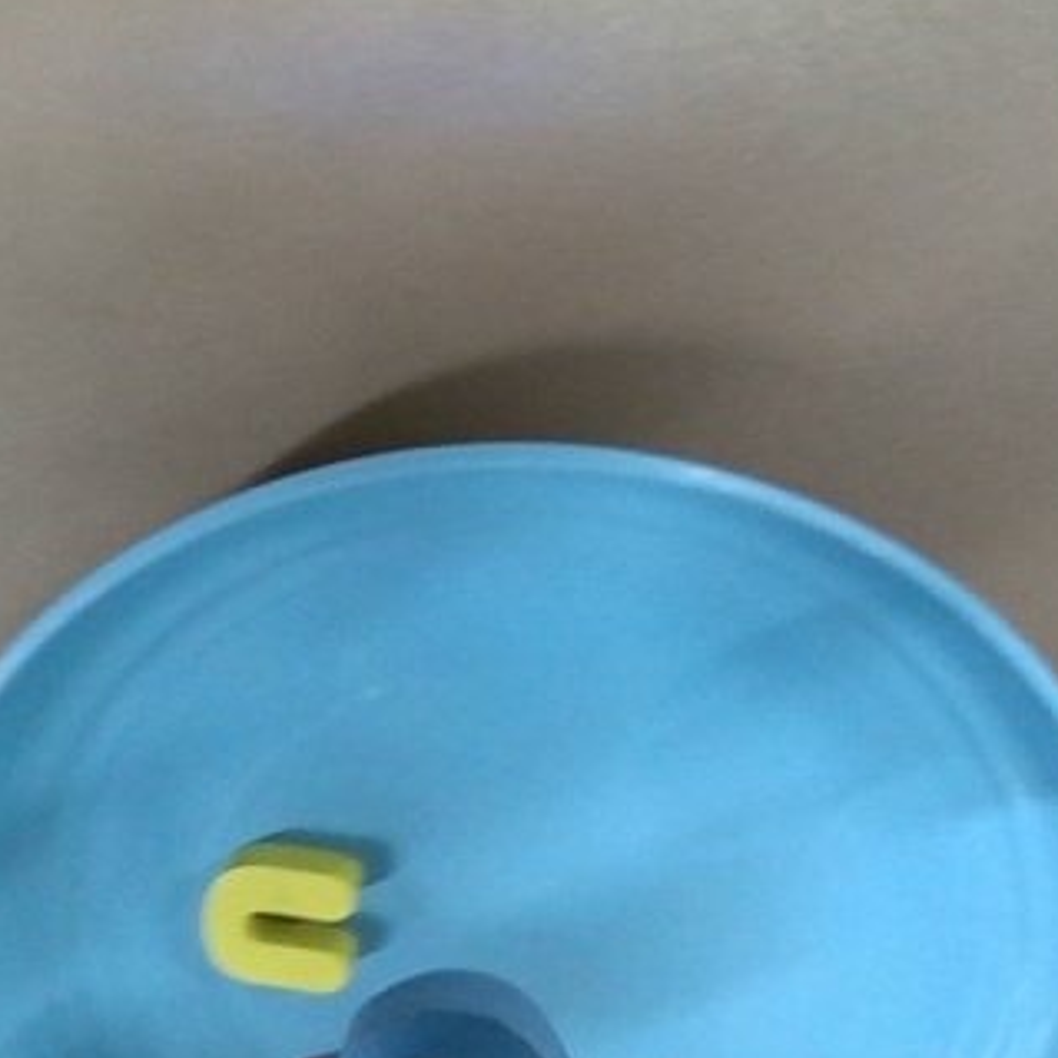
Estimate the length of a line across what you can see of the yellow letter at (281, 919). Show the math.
True size ~ 2.4 cm
Endpoints: (276, 985), (287, 842)
Size in pixels = sqrt((287 - 276)**2 + (985 - 842)**2) = 143 px
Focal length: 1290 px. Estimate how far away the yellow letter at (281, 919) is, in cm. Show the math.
Distance from the camera = focal length * true size / size in pixels = 1290 * 2.4 / 143 = 21.7 cm
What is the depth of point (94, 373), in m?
0.182
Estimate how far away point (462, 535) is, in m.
0.185
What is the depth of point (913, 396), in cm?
18.5
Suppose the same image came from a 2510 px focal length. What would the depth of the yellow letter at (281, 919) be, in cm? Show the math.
Distance from the camera = focal length * true size / size in pixels = 2510 * 2.4 / 143 = 42.1 cm
